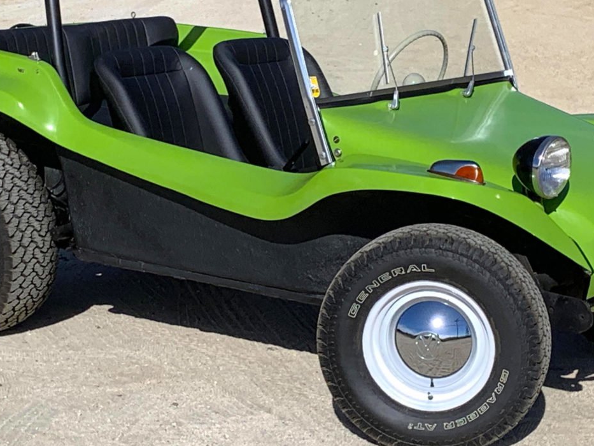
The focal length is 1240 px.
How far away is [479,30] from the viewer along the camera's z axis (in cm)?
492

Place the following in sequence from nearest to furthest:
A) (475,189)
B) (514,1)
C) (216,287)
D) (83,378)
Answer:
(475,189) → (83,378) → (216,287) → (514,1)

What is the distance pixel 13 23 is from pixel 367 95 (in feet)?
31.4

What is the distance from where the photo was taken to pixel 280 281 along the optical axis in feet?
14.4

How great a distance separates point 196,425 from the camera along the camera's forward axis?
4215 mm

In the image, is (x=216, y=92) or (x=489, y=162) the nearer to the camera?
(x=489, y=162)

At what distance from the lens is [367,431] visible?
157 inches

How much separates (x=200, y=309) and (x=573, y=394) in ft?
5.46

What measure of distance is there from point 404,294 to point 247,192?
2.35 ft

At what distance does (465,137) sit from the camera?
4.37 m

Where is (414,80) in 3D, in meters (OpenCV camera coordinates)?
(0.45, -0.54, 4.69)

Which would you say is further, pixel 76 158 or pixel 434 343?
pixel 76 158

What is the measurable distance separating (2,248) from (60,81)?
675mm

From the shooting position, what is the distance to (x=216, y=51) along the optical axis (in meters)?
4.95

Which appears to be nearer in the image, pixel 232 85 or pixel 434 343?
pixel 434 343

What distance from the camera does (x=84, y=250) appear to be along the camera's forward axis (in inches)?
192

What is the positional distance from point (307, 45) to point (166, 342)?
4.43 feet

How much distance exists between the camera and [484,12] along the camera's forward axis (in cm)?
496

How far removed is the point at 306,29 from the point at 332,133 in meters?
0.39

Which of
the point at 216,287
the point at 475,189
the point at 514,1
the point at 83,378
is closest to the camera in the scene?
the point at 475,189

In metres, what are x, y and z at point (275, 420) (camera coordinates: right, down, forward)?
(-0.07, 0.67, 4.25)

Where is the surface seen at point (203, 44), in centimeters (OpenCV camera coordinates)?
(-44, -84, 582)

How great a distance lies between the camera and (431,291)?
3.86 meters
